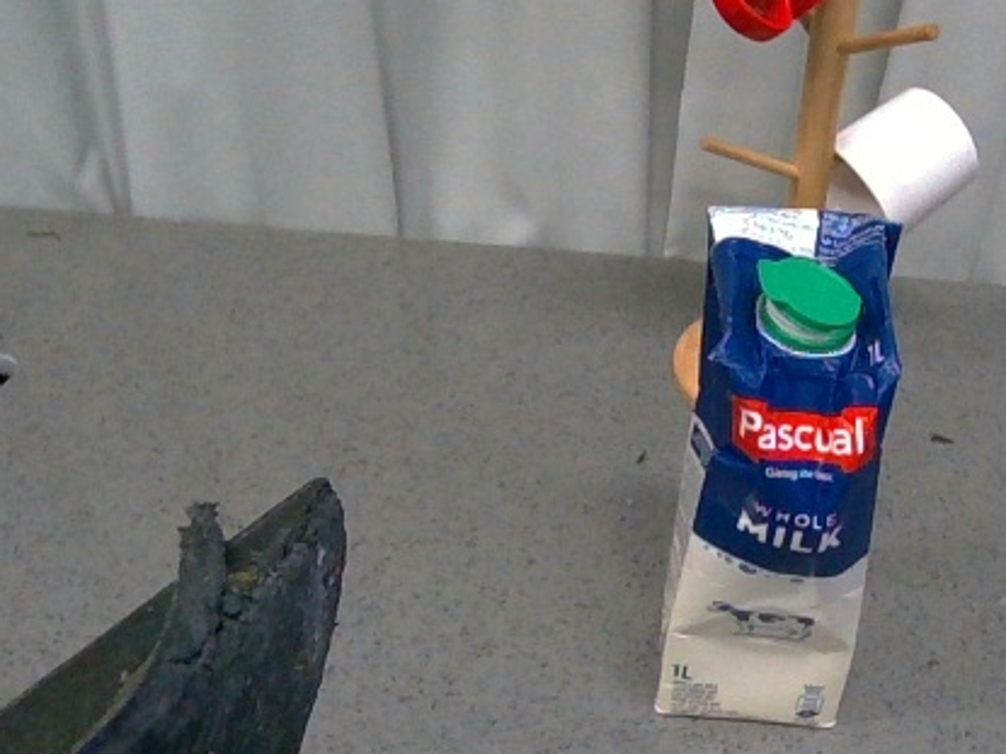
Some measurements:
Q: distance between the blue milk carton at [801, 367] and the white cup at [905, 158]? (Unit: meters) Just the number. 0.252
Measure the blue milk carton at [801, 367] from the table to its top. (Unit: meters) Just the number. 0.201
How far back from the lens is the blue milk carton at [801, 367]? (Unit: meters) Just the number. 0.296
